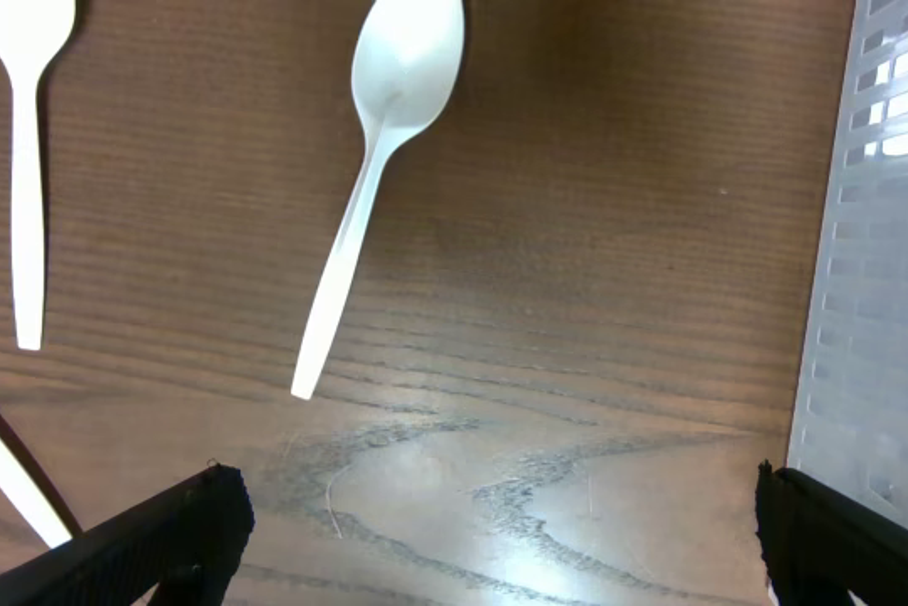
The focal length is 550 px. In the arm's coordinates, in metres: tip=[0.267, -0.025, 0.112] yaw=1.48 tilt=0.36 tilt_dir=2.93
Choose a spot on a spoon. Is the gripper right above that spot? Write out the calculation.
Spoon: pixel (409, 53)
Going straight down, the gripper lands at: (479, 358)
Offset right in the image ≈ -0.028 m
Offset up in the image ≈ 0.115 m
Image right, in the arm's axes = (cos(yaw), sin(yaw)) = (cos(1.48), sin(1.48)) = (0.091, 0.996)
Image up, in the arm's axes = (-sin(yaw), cos(yaw)) = (-0.996, 0.091)
Move = offset right · image right + offset up · image up = -0.028 · (0.091, 0.996) + 0.115 · (-0.996, 0.091) = (-0.117, -0.017) m
Target = tip + move = (0.267, -0.025) + (-0.117, -0.017) = (0.150, -0.042) m
Distance to move = √((-0.117)² + (-0.017)²) = 0.118 m
Lined up (within 0.02 m)? 0.118 ≥ 0.02, so no
